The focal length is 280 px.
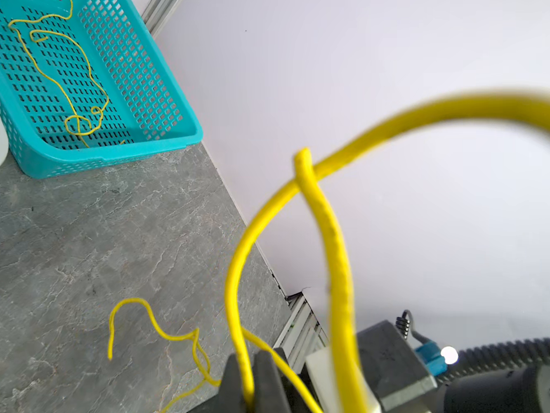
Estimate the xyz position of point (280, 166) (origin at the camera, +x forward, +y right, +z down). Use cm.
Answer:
(63.1, 0.8, -8.4)

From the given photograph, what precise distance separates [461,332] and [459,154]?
340 millimetres

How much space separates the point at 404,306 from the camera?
63.0cm

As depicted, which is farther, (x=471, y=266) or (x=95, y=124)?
(x=471, y=266)

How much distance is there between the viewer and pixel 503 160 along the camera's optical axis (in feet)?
1.63

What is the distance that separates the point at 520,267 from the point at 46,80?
82.0 centimetres

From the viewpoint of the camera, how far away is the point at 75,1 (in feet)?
1.46

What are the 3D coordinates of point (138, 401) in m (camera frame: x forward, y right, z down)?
(0.303, -0.159, 0.211)

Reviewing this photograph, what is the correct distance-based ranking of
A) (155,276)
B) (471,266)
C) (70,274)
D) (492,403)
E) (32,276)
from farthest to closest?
(471,266) > (155,276) > (70,274) > (32,276) > (492,403)

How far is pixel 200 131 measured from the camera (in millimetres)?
444

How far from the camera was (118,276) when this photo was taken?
0.34 meters

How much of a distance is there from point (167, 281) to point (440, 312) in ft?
1.79

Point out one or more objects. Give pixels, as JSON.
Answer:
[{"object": "yellow cable", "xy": [239, 267]}]

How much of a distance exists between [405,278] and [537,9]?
17.42 inches

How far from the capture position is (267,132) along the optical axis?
62.5cm

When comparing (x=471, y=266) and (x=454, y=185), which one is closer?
(x=454, y=185)

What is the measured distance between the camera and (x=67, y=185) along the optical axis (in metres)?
0.34

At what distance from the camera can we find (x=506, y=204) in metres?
0.52
